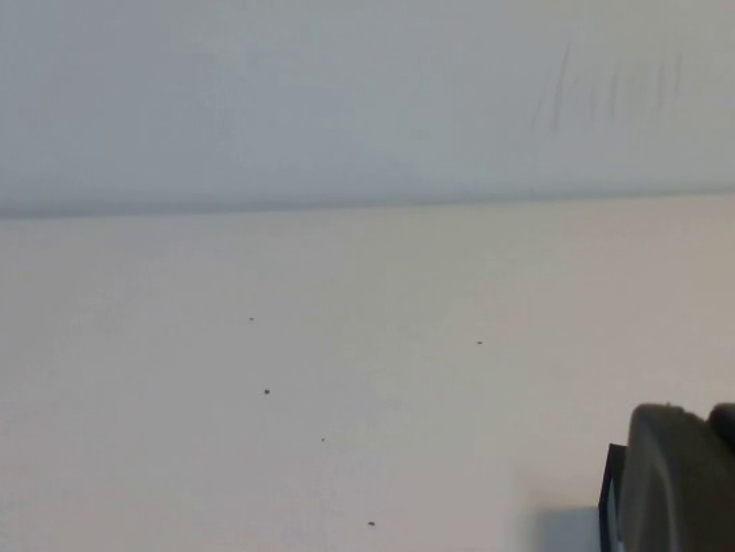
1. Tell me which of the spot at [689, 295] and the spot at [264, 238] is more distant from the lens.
The spot at [264, 238].
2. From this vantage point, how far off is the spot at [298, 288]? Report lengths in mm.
Approximately 618 mm.
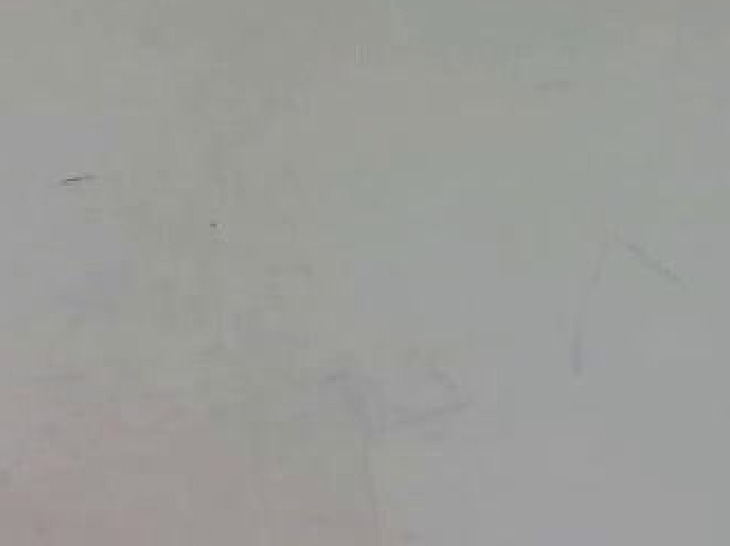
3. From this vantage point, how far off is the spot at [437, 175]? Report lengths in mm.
Approximately 377 mm.
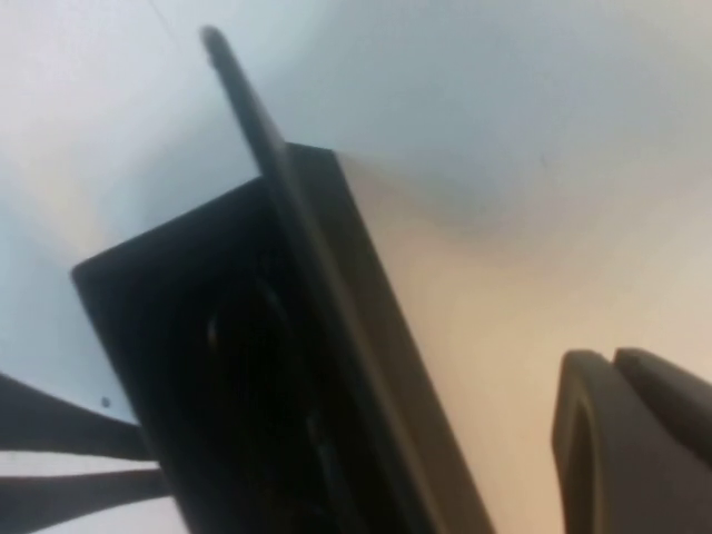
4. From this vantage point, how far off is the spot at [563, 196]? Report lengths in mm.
Approximately 214 mm.
